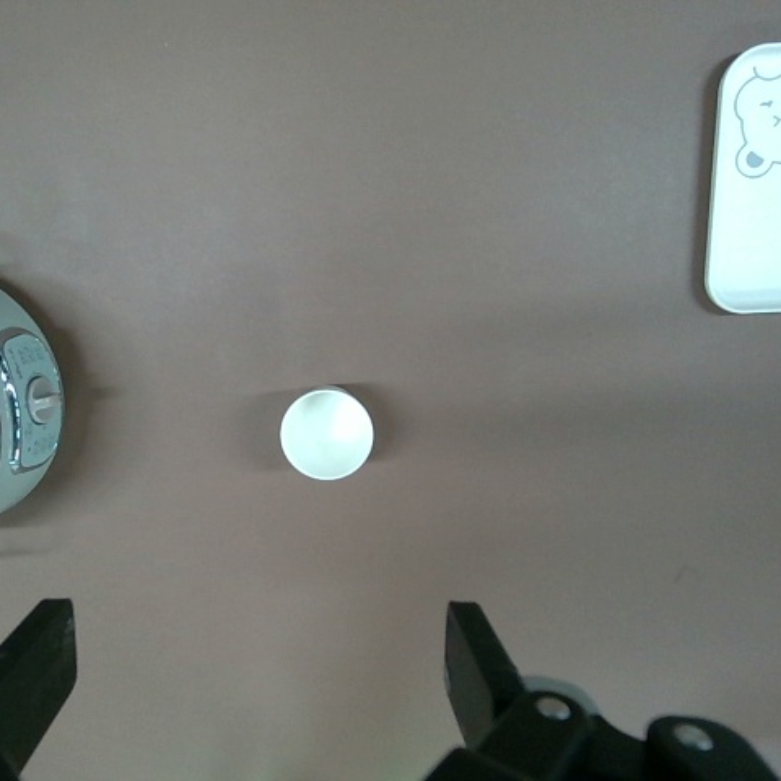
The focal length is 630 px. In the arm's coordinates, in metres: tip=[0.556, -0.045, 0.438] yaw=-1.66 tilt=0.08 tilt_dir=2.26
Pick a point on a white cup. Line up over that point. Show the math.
White cup: at (324, 430)
Where the gripper would land: (315, 400)
Error right in the picture: about 0.007 m
Error up in the picture: about -0.026 m
Picture right, in the arm's axes = (cos(yaw), sin(yaw)) = (cos(-1.66), sin(-1.66)) = (-0.089, -0.996)
Picture up, in the arm's axes = (-sin(yaw), cos(yaw)) = (0.996, -0.089)
Move = error right * picture right + error up * picture up = 0.007 * (-0.089, -0.996) + (-0.026) * (0.996, -0.089) = (-0.027, -0.005) m
Target = tip + move = (0.556, -0.045) + (-0.027, -0.005) = (0.529, -0.050) m
Distance to move = sqrt((-0.027)^2 + (-0.005)^2) = 0.027 m
Lined up before the move (within 0.02 m)? 0.027 >= 0.02, so no
